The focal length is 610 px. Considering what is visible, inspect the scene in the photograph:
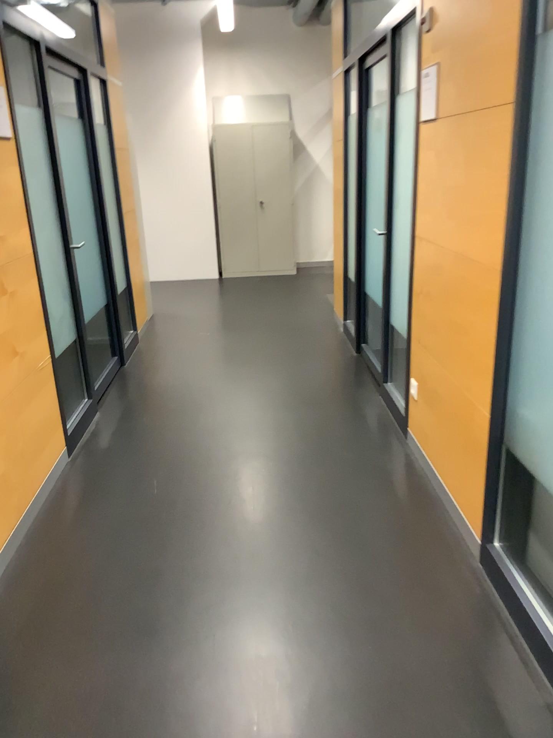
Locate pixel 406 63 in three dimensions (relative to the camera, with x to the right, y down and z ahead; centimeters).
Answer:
(65, -148, 304)

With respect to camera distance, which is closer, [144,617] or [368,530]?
[144,617]

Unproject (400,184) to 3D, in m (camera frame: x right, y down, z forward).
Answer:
(0.68, -0.96, 3.31)

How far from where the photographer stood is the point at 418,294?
292 cm

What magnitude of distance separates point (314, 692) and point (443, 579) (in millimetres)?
684

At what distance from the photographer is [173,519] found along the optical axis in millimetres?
2619

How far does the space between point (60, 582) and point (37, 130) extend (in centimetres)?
207

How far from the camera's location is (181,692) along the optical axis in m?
1.76

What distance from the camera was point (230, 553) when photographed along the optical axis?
2377 mm

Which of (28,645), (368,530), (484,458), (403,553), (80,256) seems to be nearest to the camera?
(28,645)

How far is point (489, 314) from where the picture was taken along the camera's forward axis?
6.76 feet

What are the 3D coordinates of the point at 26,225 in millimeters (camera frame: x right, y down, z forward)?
(-1111, -605, 2717)

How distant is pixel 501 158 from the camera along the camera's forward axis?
1.92m

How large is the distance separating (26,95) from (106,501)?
1.86 m

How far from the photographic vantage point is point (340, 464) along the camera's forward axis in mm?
3051

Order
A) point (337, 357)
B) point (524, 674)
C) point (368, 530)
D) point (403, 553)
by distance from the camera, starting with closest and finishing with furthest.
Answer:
point (524, 674)
point (403, 553)
point (368, 530)
point (337, 357)

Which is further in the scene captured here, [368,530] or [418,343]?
[418,343]

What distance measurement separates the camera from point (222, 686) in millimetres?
1772

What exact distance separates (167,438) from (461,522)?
1.67 m

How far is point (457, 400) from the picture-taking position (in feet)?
7.95

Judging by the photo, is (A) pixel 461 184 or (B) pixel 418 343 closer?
(A) pixel 461 184

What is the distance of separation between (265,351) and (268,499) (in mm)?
2164

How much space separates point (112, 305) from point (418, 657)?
3375mm
